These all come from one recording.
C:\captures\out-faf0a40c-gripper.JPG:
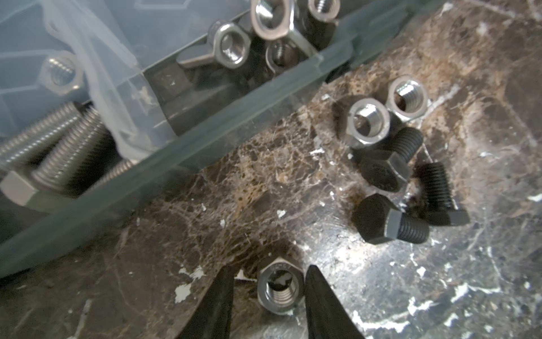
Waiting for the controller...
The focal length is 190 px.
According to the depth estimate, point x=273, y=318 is 10.6cm from the camera.
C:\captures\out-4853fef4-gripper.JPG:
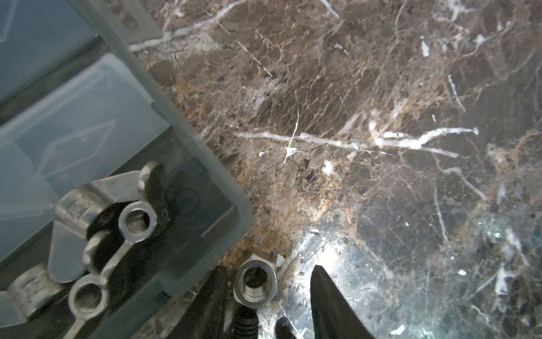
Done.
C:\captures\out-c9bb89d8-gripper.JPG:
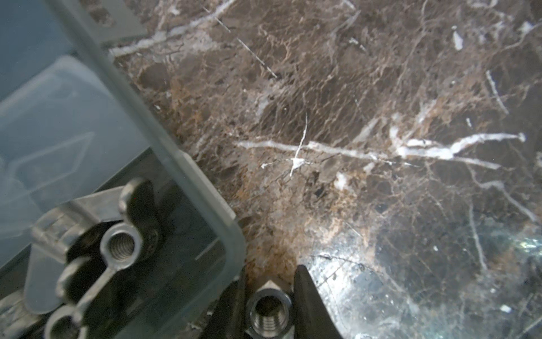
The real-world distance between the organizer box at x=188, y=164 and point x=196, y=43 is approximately 8.7cm.
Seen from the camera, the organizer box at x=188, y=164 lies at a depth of 5.6cm.
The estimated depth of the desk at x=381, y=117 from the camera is 11.2cm.
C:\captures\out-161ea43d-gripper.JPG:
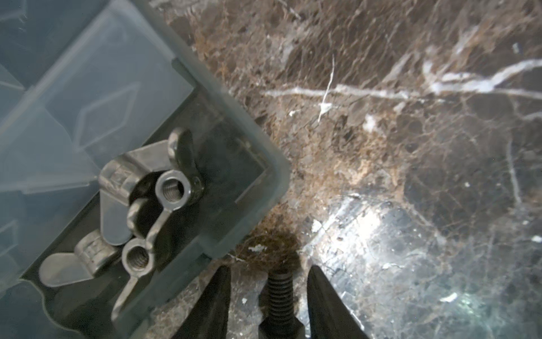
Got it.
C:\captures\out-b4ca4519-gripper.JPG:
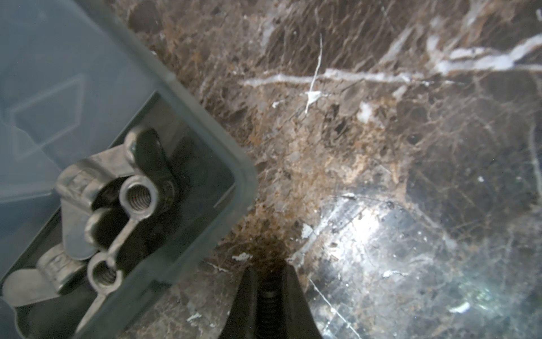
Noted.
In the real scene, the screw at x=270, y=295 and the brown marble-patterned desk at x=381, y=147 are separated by 8.3cm, point to point.
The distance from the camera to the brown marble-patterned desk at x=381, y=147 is 9.3cm.
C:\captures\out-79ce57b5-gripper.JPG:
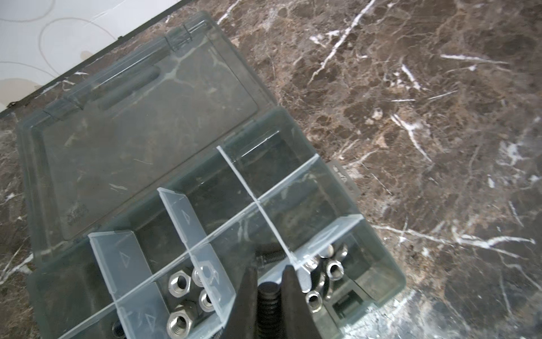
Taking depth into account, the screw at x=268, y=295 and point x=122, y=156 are 27.0cm apart.
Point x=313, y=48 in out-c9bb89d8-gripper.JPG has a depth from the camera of 11.3cm.
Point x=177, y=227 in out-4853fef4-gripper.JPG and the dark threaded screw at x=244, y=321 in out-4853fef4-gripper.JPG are 5.9cm apart.
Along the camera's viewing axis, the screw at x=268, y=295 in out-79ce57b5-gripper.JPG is 7.8cm out.
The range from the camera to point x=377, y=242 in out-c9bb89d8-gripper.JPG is 10.5cm.
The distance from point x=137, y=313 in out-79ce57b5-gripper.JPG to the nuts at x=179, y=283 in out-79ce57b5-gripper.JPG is 4.3cm.
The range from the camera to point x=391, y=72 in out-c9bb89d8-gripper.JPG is 11.4cm.
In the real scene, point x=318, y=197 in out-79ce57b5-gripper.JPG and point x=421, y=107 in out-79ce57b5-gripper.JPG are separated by 17.6cm, point to point.
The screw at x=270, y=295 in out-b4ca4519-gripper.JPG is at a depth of 8.4cm.
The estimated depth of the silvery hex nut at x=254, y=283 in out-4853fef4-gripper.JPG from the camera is 11.1cm.
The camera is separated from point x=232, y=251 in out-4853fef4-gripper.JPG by 11.2cm.
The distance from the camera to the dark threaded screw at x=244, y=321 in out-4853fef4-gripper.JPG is 9.9cm.
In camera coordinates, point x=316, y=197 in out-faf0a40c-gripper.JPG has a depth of 11.1cm.
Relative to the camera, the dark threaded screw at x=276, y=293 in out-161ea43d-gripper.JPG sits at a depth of 9.8cm.
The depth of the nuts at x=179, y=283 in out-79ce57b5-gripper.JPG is 21.1cm.
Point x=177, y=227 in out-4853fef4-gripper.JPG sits 10.9cm from the camera.
